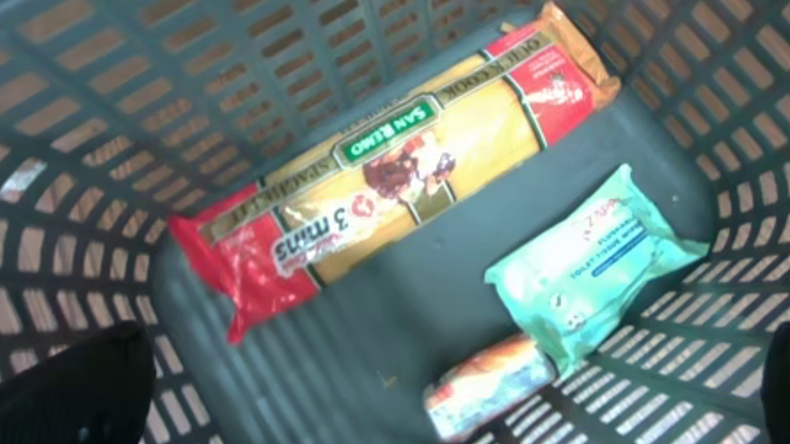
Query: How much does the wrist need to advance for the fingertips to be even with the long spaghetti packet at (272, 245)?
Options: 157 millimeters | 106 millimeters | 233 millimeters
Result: 233 millimeters
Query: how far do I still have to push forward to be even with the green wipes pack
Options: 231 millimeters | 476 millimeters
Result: 231 millimeters
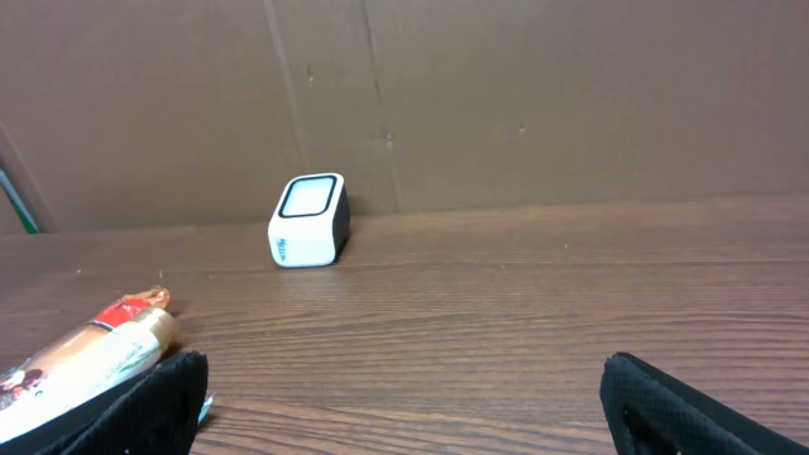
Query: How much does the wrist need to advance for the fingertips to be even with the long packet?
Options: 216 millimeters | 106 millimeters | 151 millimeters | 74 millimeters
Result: 216 millimeters
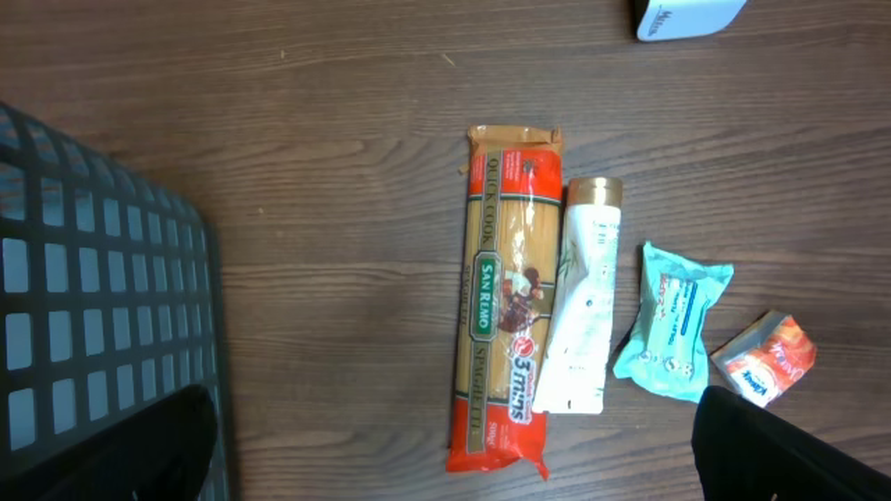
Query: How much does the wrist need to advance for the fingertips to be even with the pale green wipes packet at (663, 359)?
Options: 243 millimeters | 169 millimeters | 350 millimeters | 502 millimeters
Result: 243 millimeters
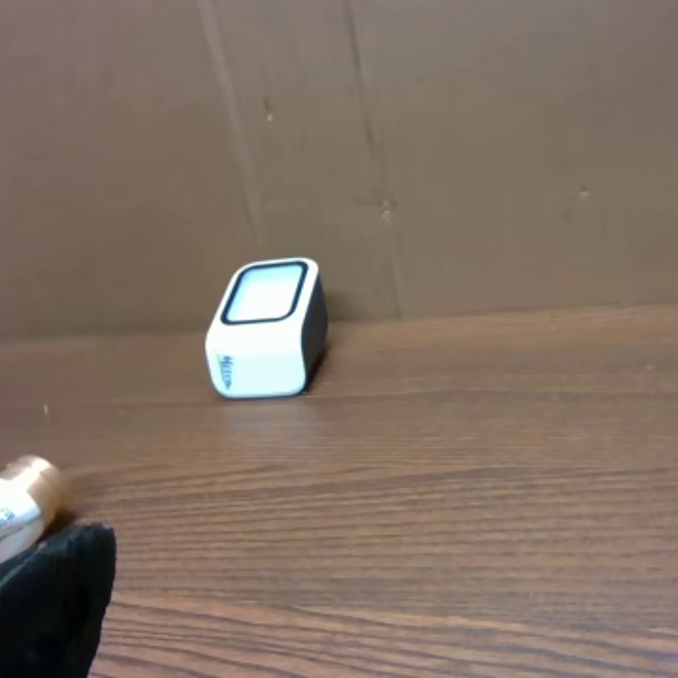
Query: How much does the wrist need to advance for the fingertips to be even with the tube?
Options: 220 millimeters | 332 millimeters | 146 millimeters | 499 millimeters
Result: 220 millimeters
